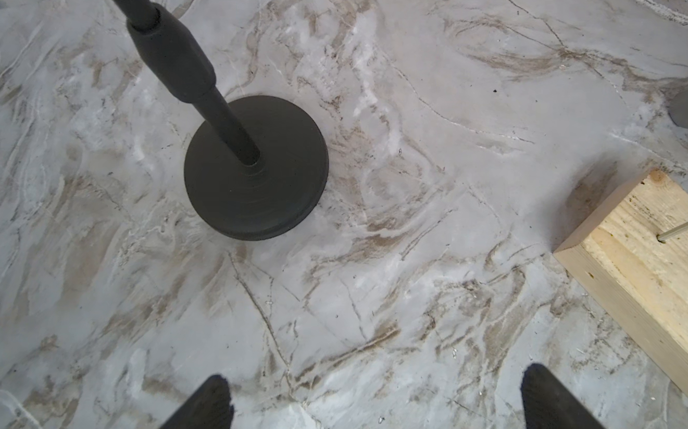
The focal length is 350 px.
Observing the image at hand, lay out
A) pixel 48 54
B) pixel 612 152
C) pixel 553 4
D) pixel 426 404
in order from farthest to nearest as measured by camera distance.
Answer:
pixel 48 54 > pixel 553 4 > pixel 612 152 > pixel 426 404

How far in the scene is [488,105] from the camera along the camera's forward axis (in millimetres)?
285

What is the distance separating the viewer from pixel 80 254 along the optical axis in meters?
0.285

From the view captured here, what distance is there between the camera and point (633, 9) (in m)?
0.296

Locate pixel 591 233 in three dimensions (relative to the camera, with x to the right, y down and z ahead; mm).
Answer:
(158, 11, 216)

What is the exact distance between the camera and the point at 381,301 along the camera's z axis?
0.840 feet

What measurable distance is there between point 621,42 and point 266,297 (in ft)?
1.182

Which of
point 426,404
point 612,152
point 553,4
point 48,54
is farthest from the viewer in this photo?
point 48,54

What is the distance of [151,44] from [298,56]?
18.3cm

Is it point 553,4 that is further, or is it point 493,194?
point 553,4

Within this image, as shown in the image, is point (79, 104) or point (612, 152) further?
point (79, 104)

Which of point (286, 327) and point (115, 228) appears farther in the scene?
point (115, 228)

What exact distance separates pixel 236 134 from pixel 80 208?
16.0cm

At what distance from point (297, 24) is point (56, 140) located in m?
0.228

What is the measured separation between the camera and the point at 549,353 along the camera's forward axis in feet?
0.780

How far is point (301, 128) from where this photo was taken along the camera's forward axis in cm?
28.2

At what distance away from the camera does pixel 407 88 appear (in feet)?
0.970

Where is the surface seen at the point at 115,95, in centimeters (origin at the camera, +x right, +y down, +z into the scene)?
(-20.2, -10.0, 31.9)

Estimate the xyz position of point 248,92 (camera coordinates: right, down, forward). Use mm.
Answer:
(-83, -100, 308)

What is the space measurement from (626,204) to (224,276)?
280mm

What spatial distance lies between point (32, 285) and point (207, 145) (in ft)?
0.532

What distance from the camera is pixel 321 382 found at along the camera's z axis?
247 mm

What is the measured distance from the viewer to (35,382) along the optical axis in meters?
0.265
